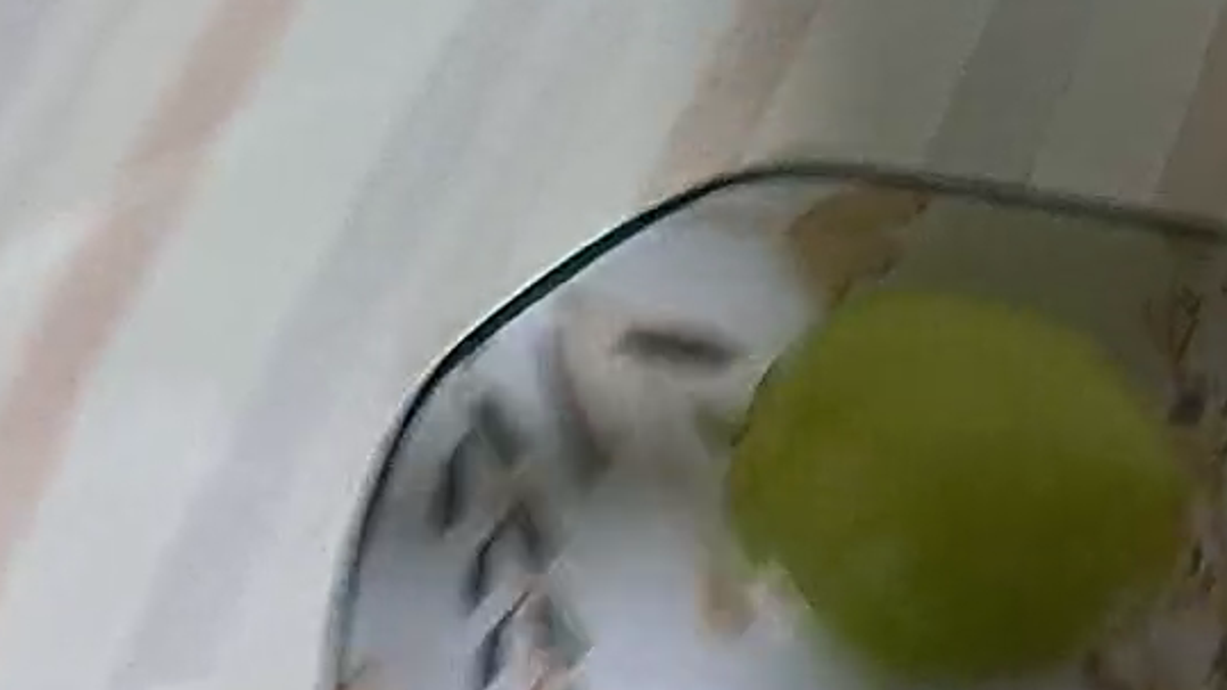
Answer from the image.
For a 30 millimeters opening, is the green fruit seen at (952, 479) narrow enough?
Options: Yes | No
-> No
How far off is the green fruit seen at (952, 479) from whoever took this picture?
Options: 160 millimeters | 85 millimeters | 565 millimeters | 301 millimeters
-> 160 millimeters
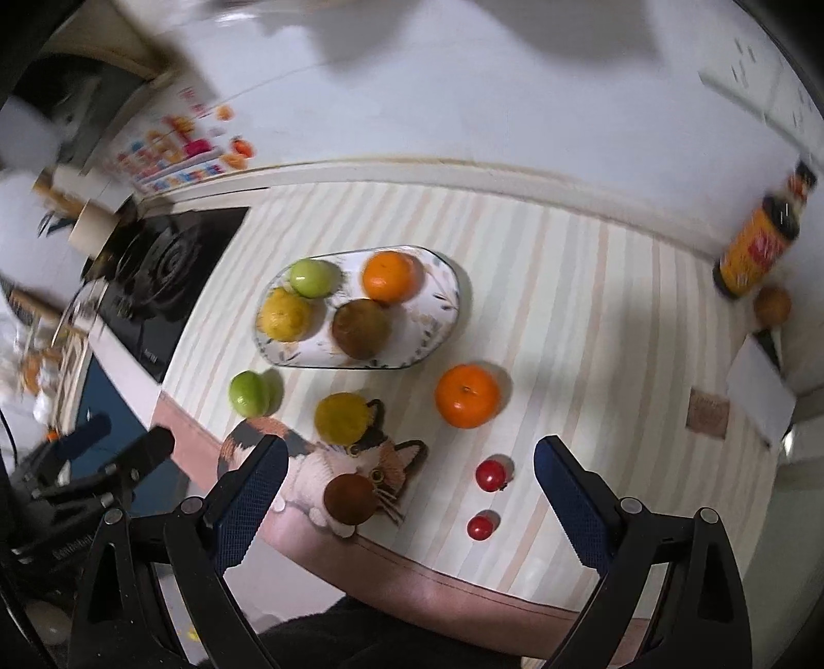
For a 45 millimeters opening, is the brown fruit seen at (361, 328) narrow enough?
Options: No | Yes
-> No
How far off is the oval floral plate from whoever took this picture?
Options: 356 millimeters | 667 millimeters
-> 356 millimeters
